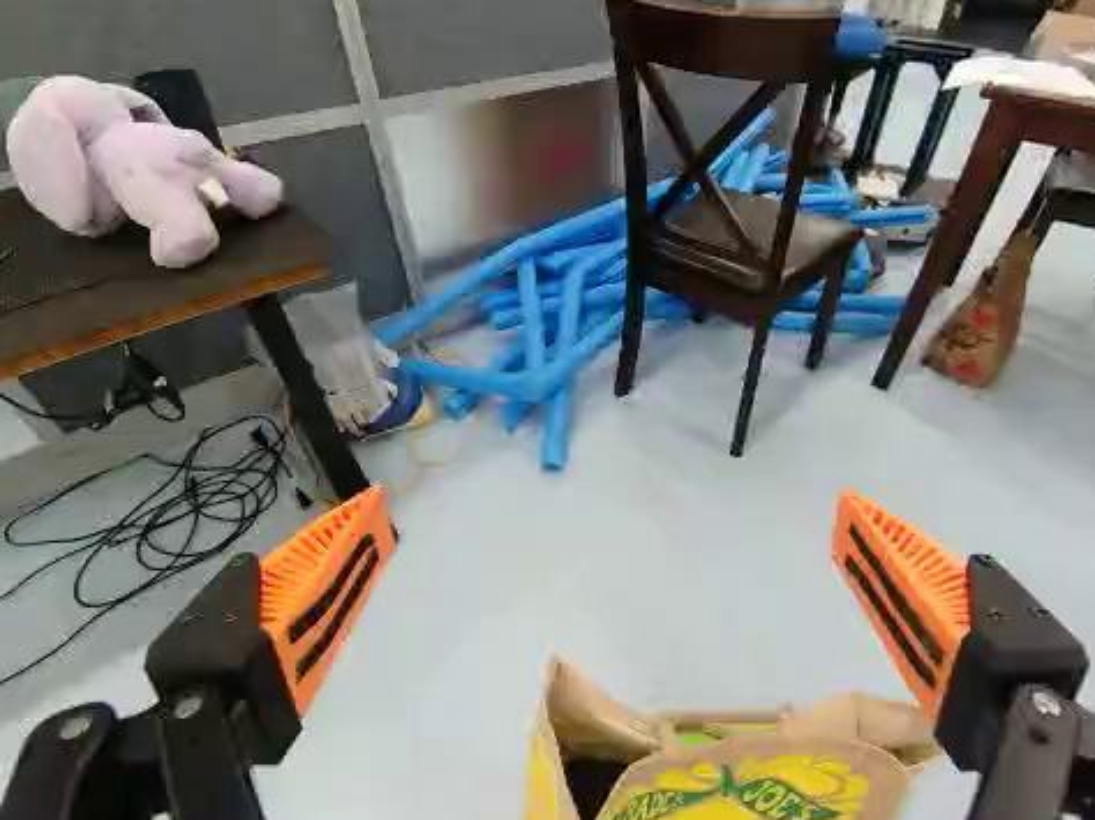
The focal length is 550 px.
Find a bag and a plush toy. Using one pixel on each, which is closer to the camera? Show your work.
Bag: pixel (973, 343), depth ≈ 149.3 cm
Plush toy: pixel (91, 165), depth ≈ 68.7 cm
Depths: 68.7 < 149.3
Closer: plush toy
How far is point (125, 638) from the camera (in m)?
0.995
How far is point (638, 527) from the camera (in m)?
1.190
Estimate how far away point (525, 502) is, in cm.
123.7
